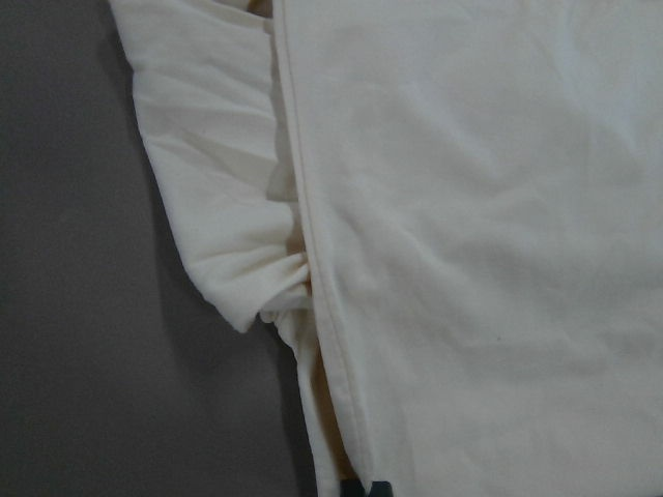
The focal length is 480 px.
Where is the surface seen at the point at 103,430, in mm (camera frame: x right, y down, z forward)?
(-73, 57, 153)

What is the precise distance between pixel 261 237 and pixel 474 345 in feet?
0.281

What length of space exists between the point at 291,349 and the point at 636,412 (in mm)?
135

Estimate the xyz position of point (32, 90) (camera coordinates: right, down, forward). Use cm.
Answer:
(-10.6, -5.7, 17.0)

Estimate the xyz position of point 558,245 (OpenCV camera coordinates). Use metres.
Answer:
(0.087, -0.002, 0.184)

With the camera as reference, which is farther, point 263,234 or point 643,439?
point 643,439

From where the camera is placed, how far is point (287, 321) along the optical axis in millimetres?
167

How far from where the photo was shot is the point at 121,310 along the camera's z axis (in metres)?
0.161

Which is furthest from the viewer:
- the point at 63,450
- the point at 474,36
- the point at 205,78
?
the point at 474,36

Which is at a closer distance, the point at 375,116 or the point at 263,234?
the point at 263,234

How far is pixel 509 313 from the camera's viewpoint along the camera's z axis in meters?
0.178

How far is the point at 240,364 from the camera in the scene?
16.5 centimetres

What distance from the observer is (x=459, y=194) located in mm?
184

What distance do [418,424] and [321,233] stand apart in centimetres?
7.3

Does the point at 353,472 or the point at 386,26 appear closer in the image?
the point at 353,472

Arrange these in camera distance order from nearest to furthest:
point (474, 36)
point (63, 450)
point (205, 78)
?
point (63, 450)
point (205, 78)
point (474, 36)

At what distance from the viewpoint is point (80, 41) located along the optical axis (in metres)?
0.177

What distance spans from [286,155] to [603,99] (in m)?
0.138

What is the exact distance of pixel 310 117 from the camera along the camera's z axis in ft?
0.577

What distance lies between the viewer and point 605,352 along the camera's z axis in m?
0.186

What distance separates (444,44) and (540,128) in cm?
5.2

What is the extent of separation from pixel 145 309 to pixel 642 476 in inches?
7.53

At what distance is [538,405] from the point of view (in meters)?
0.179
